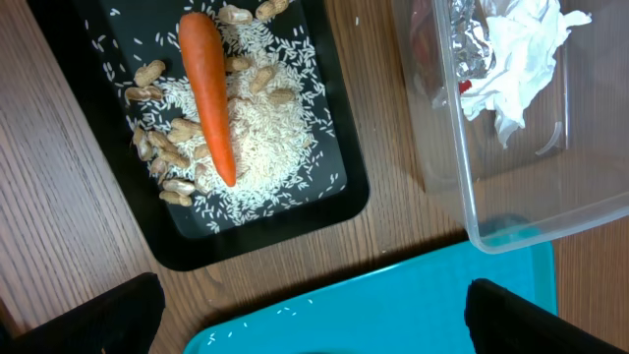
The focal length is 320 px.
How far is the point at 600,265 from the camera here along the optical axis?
0.383 metres

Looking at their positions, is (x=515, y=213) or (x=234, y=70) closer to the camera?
(x=234, y=70)

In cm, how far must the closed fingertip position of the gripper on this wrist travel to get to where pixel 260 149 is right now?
19.8

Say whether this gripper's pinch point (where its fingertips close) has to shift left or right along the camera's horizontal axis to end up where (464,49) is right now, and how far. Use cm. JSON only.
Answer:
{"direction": "right", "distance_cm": 11.4}

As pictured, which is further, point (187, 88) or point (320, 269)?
point (320, 269)

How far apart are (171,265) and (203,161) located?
0.091 metres

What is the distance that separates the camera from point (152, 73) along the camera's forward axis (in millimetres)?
250

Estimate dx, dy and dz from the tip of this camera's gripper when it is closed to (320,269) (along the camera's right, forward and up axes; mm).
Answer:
(6, 236, -61)

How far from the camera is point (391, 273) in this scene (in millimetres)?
341

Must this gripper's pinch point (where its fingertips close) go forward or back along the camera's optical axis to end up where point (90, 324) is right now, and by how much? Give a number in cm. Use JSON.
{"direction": "back", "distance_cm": 3.0}

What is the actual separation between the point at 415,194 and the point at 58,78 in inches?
12.95

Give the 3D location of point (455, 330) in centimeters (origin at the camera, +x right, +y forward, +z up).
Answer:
(16.5, 37.4, -18.0)

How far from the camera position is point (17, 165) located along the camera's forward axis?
0.869 feet

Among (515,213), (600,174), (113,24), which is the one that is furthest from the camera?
(515,213)

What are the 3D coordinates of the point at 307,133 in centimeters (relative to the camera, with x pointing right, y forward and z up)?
(-0.8, 28.6, 4.0)

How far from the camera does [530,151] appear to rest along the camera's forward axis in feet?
1.077

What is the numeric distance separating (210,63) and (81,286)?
9.65 inches

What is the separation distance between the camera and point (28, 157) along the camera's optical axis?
26.5 centimetres

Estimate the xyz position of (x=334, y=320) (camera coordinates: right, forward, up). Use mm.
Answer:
(21, 346, -154)

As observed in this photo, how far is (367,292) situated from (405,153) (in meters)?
0.154

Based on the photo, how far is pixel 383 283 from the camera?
34.3 cm

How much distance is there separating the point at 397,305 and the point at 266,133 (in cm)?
23.7

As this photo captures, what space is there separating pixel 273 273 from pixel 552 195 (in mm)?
314

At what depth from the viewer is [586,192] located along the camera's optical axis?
0.285 m

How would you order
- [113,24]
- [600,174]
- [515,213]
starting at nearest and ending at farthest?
[113,24] → [600,174] → [515,213]

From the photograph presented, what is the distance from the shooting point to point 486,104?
290 millimetres

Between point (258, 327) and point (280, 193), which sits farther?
point (258, 327)
